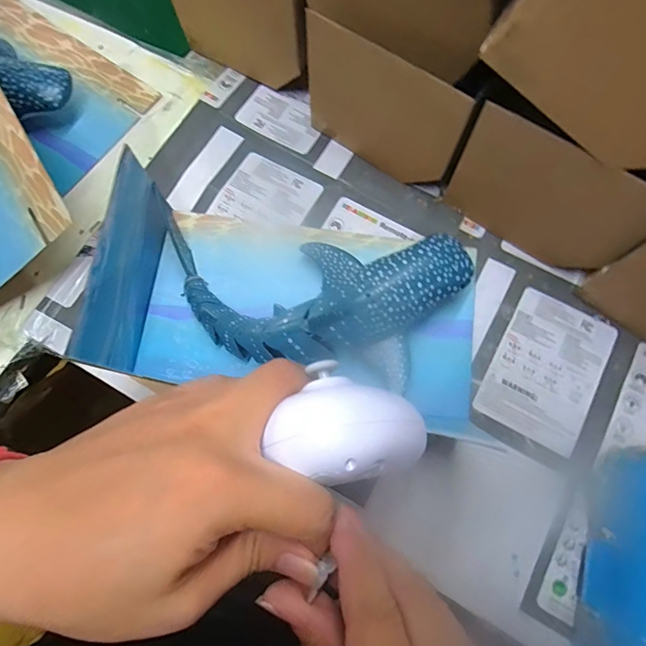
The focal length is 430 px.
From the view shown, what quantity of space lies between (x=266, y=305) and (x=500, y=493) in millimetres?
251

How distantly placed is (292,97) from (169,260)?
241 millimetres

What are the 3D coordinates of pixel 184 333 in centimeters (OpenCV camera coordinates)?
(-11.7, 0.9, 36.2)

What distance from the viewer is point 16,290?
41.7 centimetres

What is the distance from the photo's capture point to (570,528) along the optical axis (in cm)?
34.9

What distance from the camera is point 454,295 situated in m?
0.327

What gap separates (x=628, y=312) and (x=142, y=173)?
0.431 meters

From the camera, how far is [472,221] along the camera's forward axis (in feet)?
1.415

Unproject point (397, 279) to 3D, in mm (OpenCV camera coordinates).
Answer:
(55, -32, 314)

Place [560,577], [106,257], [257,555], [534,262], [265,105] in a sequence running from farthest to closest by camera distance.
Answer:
[265,105] → [534,262] → [560,577] → [106,257] → [257,555]

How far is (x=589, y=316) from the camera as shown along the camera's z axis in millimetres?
400

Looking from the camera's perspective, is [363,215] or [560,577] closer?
[560,577]

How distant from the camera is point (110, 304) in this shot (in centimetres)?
31.3

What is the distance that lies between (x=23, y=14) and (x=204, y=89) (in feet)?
0.817

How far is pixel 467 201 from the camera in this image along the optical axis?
427 millimetres

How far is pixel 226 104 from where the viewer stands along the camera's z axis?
0.474 meters

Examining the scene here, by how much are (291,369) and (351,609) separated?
93 millimetres

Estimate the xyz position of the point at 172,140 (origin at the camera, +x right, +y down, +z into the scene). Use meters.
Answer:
(-0.159, -0.192, 0.454)

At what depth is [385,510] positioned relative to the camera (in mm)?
360

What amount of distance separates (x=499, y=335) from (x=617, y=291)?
10.9cm

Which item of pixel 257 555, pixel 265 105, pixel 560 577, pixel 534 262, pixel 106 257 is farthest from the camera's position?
pixel 265 105

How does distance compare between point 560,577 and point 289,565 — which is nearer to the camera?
point 289,565
